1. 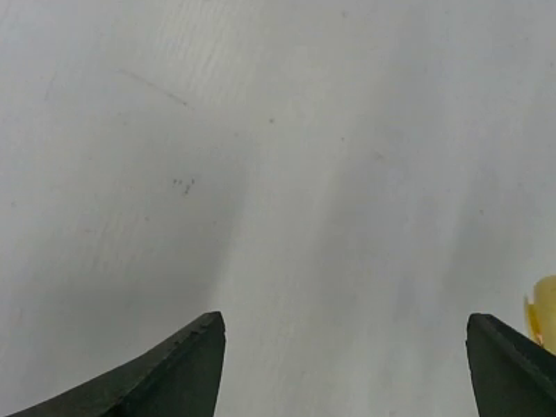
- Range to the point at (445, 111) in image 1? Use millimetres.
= 313
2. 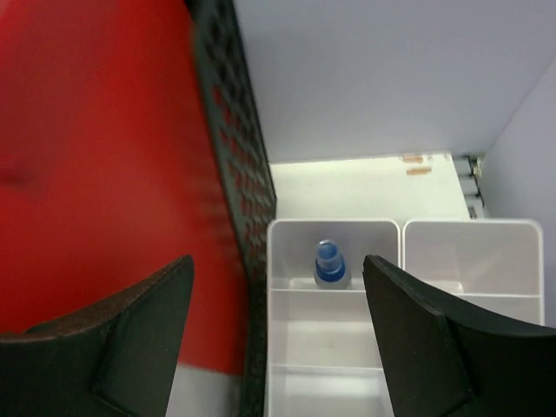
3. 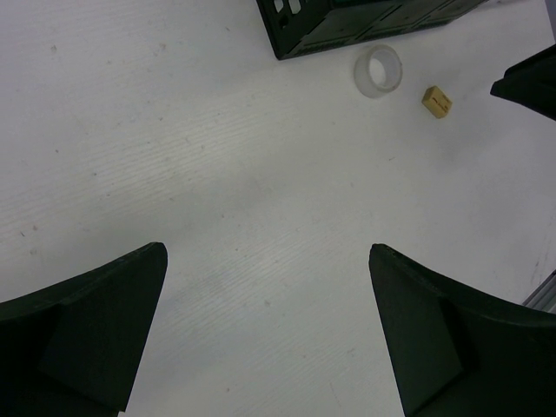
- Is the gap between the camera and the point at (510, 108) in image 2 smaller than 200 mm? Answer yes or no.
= No.
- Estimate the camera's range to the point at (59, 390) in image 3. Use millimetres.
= 79
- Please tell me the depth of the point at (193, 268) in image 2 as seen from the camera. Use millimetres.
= 150
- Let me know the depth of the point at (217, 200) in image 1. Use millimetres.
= 247
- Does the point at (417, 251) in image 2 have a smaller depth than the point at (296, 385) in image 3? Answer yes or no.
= Yes.
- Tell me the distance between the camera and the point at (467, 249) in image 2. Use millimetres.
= 264
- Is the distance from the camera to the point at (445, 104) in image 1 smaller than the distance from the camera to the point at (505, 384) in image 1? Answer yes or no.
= No.
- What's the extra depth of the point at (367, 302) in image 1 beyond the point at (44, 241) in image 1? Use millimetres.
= 66
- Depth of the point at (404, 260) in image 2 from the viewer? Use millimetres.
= 245
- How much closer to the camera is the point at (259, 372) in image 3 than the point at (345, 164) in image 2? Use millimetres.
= 142
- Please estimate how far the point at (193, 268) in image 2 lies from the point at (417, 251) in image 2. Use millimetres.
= 185
